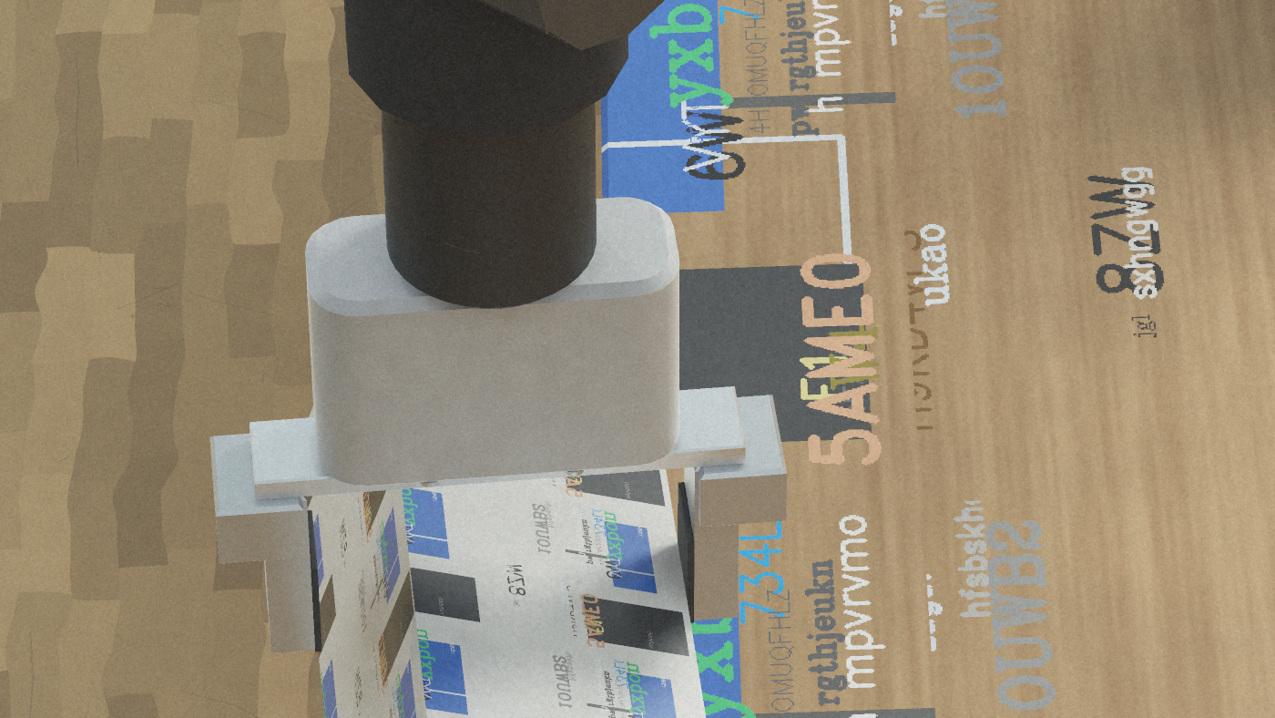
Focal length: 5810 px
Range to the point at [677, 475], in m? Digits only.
1.61
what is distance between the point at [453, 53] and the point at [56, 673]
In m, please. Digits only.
1.20
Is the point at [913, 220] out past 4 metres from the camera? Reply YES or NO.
NO
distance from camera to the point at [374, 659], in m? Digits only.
1.40
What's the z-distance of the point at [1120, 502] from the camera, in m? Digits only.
1.60
